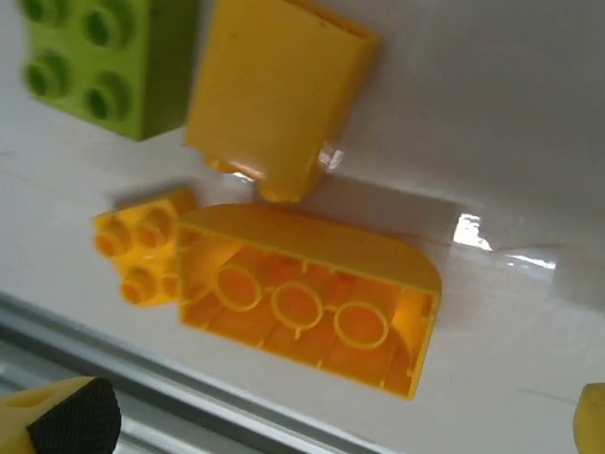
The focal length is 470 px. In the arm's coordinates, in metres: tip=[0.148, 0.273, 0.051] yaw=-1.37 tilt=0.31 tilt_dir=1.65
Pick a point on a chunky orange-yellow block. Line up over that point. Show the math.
Chunky orange-yellow block: pixel (134, 235)
Where the gripper would land: (367, 347)
Offset right in the image ≈ -0.069 m
Offset up in the image ≈ 0.015 m
Image right, in the arm's axes = (cos(yaw), sin(yaw)) = (cos(-1.37), sin(-1.37)) = (0.199, -0.980)
Image up, in the arm's axes = (-sin(yaw), cos(yaw)) = (0.980, 0.199)
Move = offset right * image right + offset up * image up = -0.069 * (0.199, -0.980) + 0.015 * (0.980, 0.199) = (0.001, 0.071) m
New position = tip + move = (0.148, 0.273) + (0.001, 0.071) = (0.149, 0.344) m
Distance to move = sqrt(0.001^2 + 0.071^2) = 0.071 m
Already lined up (within 0.02 m)? 0.071 >= 0.02, so no
